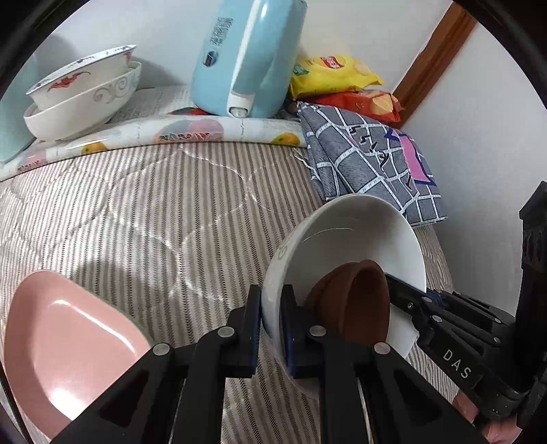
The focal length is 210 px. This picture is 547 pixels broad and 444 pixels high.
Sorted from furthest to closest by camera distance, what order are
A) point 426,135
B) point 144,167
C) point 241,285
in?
1. point 426,135
2. point 144,167
3. point 241,285

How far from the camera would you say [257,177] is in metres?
0.228

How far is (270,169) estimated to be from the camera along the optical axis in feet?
0.786

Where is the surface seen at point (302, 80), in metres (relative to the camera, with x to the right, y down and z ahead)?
(0.051, -0.251, 0.263)

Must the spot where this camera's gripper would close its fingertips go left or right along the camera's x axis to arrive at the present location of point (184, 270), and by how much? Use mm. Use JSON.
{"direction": "left", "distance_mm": 71}

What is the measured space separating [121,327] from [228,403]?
9.8cm

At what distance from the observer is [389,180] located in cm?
25.3

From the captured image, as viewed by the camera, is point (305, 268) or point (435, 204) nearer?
point (305, 268)

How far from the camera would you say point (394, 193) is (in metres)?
0.194

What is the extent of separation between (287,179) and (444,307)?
20.8 cm

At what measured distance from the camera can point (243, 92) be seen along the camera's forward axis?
0.661 feet

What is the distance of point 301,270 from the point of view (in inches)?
5.22

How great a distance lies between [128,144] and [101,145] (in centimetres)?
3.6

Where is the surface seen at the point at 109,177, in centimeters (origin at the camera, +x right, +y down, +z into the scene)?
(-17.4, -6.5, 17.2)

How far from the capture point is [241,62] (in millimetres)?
147

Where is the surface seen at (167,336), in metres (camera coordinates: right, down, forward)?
(-0.079, 0.076, 0.134)

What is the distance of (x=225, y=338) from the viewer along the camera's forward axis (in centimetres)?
7.2

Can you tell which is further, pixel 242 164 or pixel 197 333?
pixel 242 164

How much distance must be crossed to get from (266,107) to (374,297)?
0.861 ft

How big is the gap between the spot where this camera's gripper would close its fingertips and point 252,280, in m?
0.047

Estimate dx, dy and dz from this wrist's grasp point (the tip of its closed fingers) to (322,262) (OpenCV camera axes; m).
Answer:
(0.036, -0.017, 0.011)

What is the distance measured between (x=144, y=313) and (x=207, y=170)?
0.511 ft

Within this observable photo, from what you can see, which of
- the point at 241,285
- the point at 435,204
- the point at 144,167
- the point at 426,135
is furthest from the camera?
the point at 426,135

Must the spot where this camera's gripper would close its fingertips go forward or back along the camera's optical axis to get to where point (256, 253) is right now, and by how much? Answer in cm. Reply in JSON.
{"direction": "forward", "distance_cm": 5.7}

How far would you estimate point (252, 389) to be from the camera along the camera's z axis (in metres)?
0.134

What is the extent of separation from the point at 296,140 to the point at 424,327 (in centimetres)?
24.9
